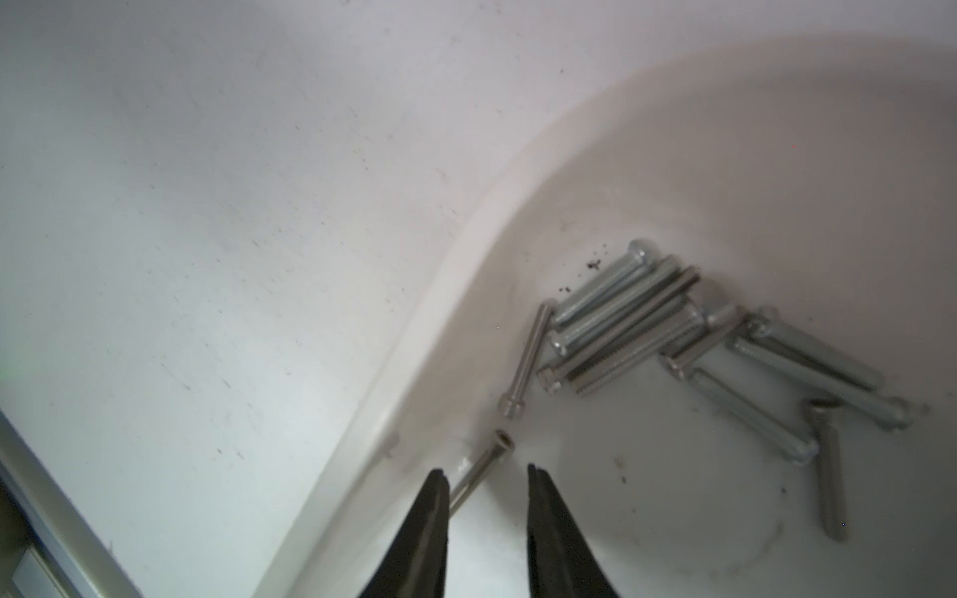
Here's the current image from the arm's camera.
**In the gripper's camera frame: up or down to point at the screw at <799, 447>?
Options: up | down**
up

**What lateral offset do the fingertips have to make up to be aligned with the screw at <799, 447>?
Options: right 9 cm | left 9 cm**
right 9 cm

